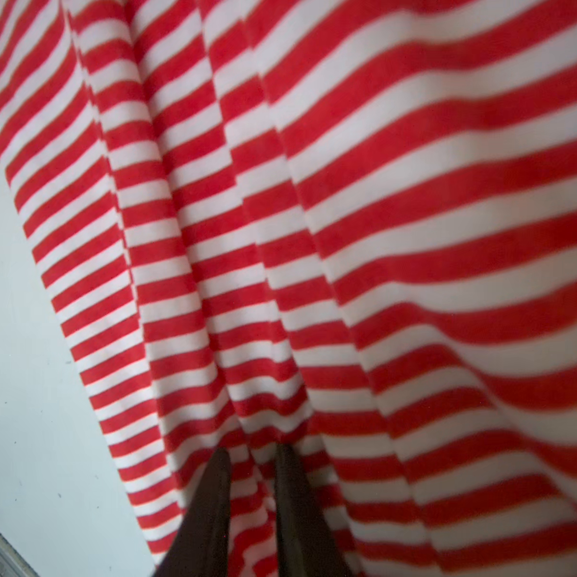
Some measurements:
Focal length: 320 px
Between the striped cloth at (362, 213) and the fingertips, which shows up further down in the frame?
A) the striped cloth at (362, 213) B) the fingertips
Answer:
B
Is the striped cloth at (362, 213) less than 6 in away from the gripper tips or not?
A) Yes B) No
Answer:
A
